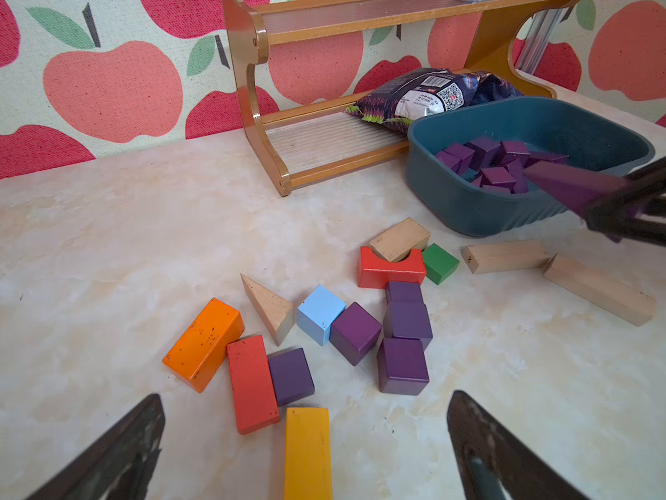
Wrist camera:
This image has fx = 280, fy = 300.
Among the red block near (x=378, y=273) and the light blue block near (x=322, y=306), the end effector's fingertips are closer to the light blue block.
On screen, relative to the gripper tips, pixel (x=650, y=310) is higher.
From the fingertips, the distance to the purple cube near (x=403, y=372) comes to 12.9cm.
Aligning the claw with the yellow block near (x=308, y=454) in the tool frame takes 0.4cm to the right and 10.5cm down.
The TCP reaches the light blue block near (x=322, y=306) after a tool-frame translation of 1.7cm to the right, 6.0cm down and 12.5cm forward.
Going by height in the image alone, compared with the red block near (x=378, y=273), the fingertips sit lower.
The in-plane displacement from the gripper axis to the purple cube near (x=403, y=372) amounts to 7.1cm to the right and 7.6cm down.
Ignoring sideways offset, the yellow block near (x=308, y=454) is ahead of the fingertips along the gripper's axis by 4.2cm.
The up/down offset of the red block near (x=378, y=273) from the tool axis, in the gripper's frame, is 5.1cm down.
